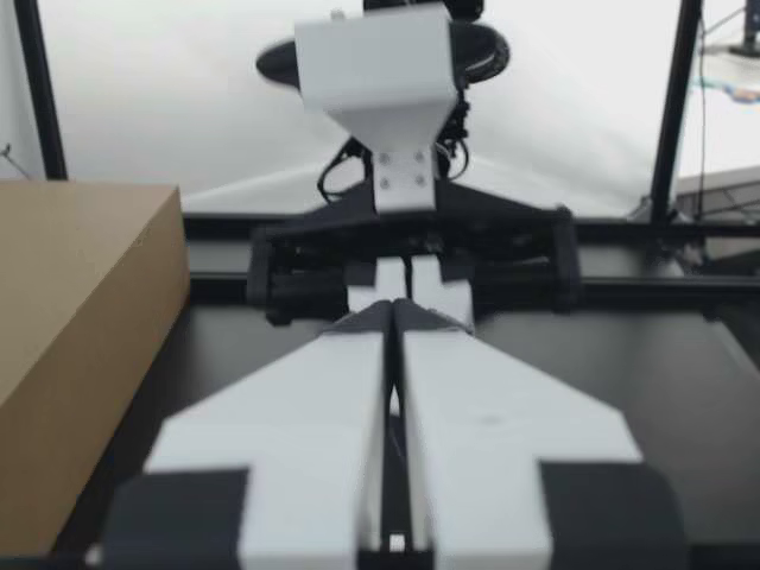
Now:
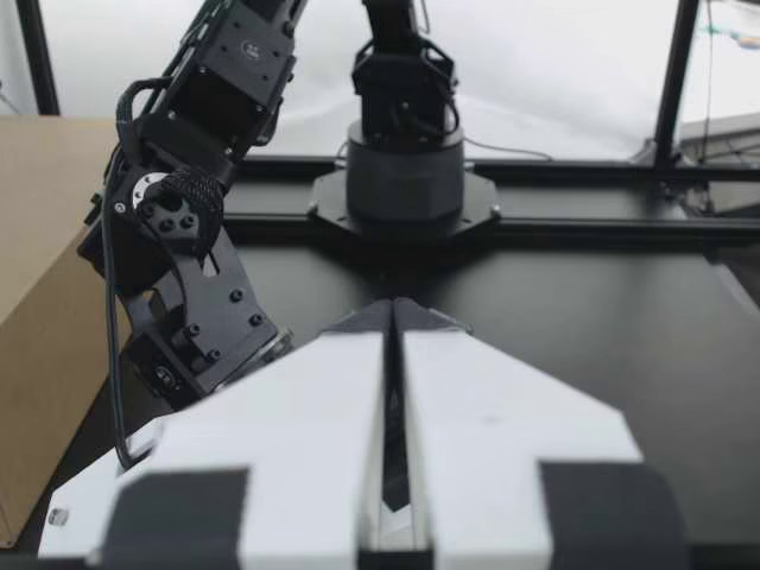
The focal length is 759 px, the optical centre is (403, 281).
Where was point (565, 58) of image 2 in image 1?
[562, 118]
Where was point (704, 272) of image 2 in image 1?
[702, 330]
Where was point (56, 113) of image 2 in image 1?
[64, 177]
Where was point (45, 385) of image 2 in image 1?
[48, 453]
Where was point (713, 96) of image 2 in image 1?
[707, 152]
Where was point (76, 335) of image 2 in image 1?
[80, 401]
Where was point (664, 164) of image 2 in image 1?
[660, 221]
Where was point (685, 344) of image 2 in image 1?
[685, 405]
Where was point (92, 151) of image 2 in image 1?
[98, 216]
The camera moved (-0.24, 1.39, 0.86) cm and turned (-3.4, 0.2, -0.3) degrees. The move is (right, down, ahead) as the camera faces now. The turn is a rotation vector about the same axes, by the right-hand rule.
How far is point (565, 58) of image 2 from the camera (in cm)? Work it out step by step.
Same point in image 1: (562, 118)
Lens distortion: small
Without the rotation = (562, 118) rotated by (3.4, -0.2, 0.3) degrees = (563, 71)
Parallax in y = 71 - 58 = 13 px
Pixels from centre = 71 - 281 = -210 px
Depth = (focal length * move down - pixels from centre * move ahead) / parallax = (759 * 1.39 - (-210) * 0.86) / 13 = (1055.01 - (-180.6)) / 13 = 1235.61 / 13 = 95.0 cm
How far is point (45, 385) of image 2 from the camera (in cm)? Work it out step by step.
Same point in image 1: (48, 453)
Lens distortion: small
Without the rotation = (48, 453) rotated by (3.4, -0.2, 0.3) degrees = (48, 405)
Parallax in y = 405 - 385 = 20 px
Pixels from centre = 405 - 281 = 124 px
Depth = (focal length * move down - pixels from centre * move ahead) / parallax = (759 * 1.39 - 124 * 0.86) / 20 = (1055.01 - 106.64) / 20 = 948.37 / 20 = 47.4 cm
